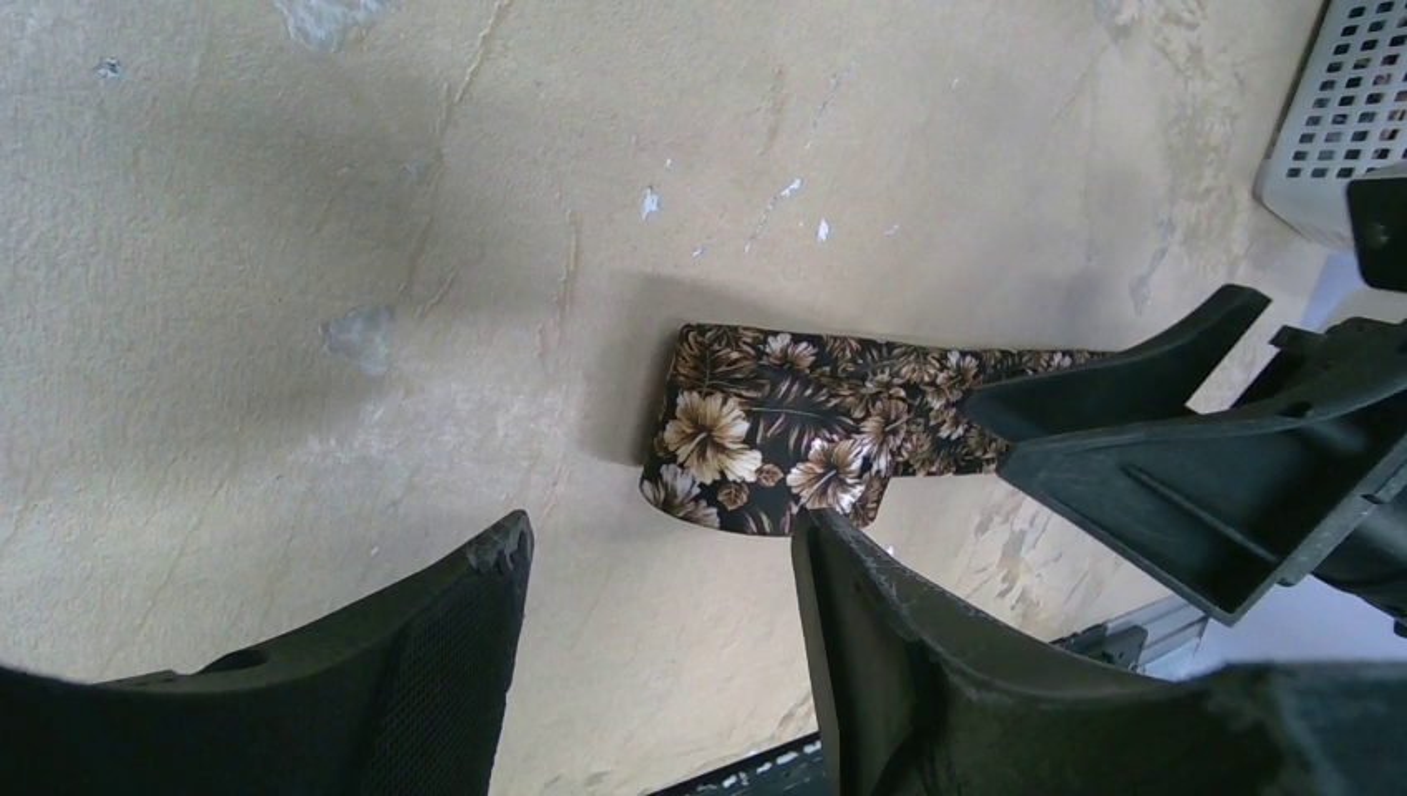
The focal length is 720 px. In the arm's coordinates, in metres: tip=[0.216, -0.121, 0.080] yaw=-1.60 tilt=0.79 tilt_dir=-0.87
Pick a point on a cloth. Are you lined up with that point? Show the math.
Cloth: at (803, 415)
Going straight down, the gripper lands at: (532, 424)
Error right in the image ≈ 0.059 m
Error up in the image ≈ 0.005 m
Image right, in the arm's axes = (cos(yaw), sin(yaw)) = (cos(-1.60), sin(-1.60)) = (-0.029, -1.000)
Image up, in the arm's axes = (-sin(yaw), cos(yaw)) = (1.000, -0.029)
Move = error right × image right + error up × image up = 0.059 × (-0.029, -1.000) + 0.005 × (1.000, -0.029) = (0.003, -0.059) m
Target = tip + move = (0.216, -0.121) + (0.003, -0.059) = (0.219, -0.180) m
Distance to move = √(0.003² + (-0.059)²) = 0.059 m
Lined up (within 0.02 m)? 0.059 ≥ 0.02, so no
